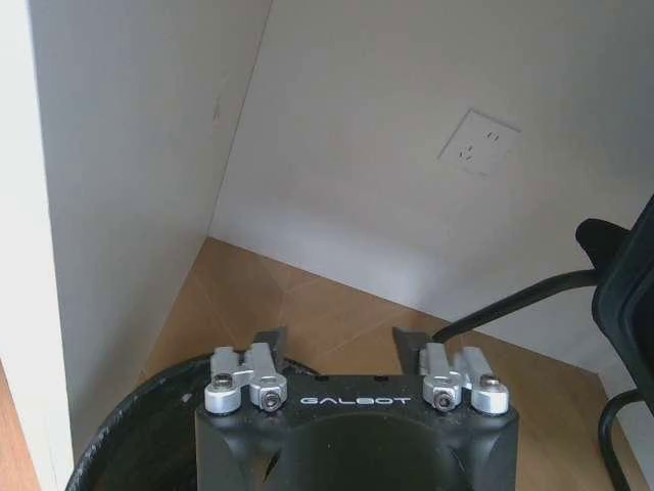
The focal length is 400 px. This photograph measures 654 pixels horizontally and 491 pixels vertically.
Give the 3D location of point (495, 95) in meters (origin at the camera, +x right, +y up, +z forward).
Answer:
(0.243, 0.215, 0.557)

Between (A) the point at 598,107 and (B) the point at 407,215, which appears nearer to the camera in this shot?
(A) the point at 598,107

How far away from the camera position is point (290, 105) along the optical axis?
59.7 cm

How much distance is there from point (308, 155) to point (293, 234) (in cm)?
17.9

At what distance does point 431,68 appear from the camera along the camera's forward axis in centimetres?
54.2

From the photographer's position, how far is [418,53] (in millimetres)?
532

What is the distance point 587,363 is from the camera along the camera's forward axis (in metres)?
0.92

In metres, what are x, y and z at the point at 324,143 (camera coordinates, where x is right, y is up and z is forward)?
(0.003, 0.166, 0.631)

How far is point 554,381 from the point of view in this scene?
0.89 metres

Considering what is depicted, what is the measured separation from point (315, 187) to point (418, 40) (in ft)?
0.91

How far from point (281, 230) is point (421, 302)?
0.34 metres

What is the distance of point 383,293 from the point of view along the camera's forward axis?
853 mm

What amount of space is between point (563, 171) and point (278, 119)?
17.82 inches

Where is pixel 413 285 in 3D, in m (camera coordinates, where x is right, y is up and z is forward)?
(0.188, -0.076, 0.828)

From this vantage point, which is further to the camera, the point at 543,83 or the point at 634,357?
the point at 543,83

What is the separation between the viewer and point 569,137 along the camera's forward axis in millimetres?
586

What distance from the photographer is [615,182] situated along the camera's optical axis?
0.62 metres

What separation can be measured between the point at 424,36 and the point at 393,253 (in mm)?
386

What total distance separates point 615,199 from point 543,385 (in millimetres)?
438

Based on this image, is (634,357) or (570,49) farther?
(570,49)

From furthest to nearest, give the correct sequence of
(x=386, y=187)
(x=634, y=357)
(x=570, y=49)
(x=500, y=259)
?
1. (x=500, y=259)
2. (x=386, y=187)
3. (x=570, y=49)
4. (x=634, y=357)

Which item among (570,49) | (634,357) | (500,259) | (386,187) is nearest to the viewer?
(634,357)

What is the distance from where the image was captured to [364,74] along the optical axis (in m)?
0.56
